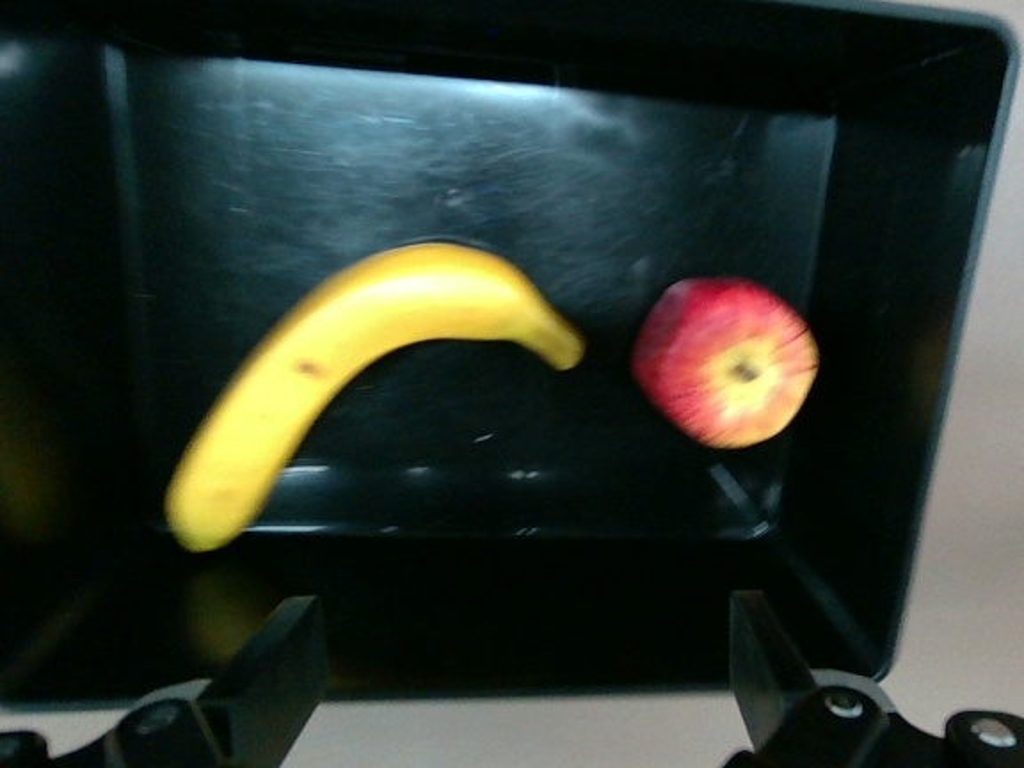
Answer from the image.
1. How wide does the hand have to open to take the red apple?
0.071 m
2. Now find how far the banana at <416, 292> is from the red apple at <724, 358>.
0.121 m
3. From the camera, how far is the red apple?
0.263 m
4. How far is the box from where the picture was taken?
0.278 m
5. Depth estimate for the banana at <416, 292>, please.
0.269 m
